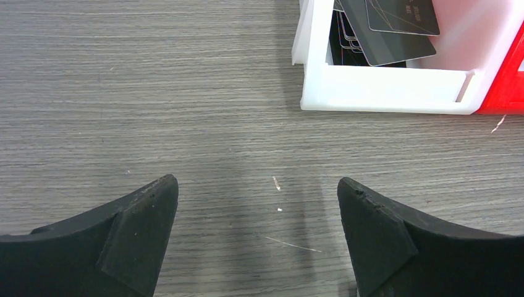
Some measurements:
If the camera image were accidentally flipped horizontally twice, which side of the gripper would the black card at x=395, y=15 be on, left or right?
right
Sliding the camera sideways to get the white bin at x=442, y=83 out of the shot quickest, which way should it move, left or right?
left
